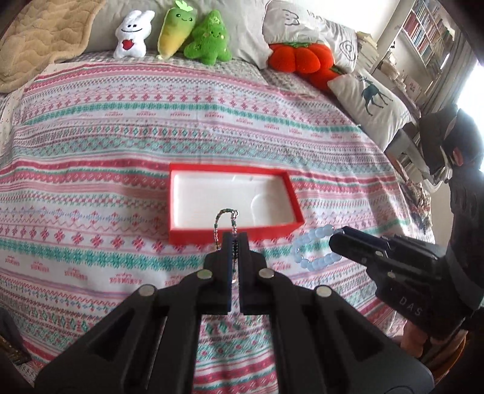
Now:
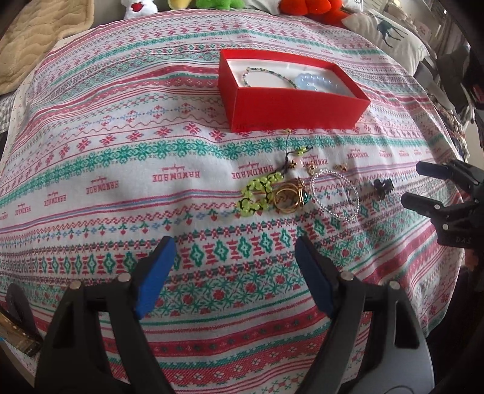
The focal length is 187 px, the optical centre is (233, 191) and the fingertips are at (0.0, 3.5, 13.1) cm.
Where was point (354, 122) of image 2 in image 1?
[289, 232]
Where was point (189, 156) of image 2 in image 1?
[134, 269]
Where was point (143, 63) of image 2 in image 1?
[109, 146]
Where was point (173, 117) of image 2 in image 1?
[125, 227]
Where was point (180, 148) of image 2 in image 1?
[128, 262]
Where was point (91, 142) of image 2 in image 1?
[65, 237]
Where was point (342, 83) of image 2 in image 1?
[286, 194]
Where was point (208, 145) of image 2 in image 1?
[149, 259]
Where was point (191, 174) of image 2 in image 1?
[136, 281]
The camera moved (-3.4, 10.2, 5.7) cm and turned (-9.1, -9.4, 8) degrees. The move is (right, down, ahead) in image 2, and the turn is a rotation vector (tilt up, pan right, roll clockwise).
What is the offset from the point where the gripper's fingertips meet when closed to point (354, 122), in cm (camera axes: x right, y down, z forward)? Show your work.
Same point in image 1: (289, 232)
Lens distortion: too large to triangulate
Depth: about 20.2 cm
Right of the camera: about 16.5 cm
Down from the camera: about -9.3 cm
Offset = (right, down, depth) - fingertips = (16.5, -9.3, 20.2) - (0.0, 3.5, 13.1) = (16.5, -12.8, 7.1) cm
Is that point where the fingertips would close? no
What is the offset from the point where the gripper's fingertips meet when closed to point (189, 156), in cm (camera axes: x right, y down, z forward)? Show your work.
Same point in image 1: (134, 269)
Lens distortion: too large to triangulate
Depth: about 15.2 cm
Right of the camera = (x - centre x) * depth / focal length = (189 - 233) * 15.2 / 187 = -3.6 cm
Down from the camera = (y - centre y) * depth / focal length = (156 - 191) * 15.2 / 187 = -2.8 cm
Offset = (right, down, depth) - fingertips = (-3.6, -2.8, 15.2) - (0.0, 3.5, 13.1) = (-3.6, -6.3, 2.1) cm
Is that point where the fingertips would close? no
